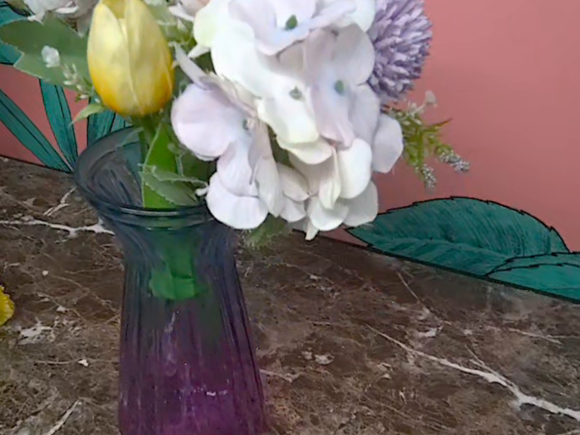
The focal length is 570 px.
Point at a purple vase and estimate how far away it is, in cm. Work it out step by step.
Pixel: (189, 391)
Opposite edges: (120, 316), (243, 293)
Span in pixels = √((243 − 120)² + (316 − 293)²) = 125 px
Actual span ≈ 7.6 cm
Distance = focal length × actual span / span in pixels = 570 × 7.6 / 125 = 34.7 cm
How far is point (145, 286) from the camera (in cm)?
32.1
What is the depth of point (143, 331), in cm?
34.3
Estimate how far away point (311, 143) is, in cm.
18.4
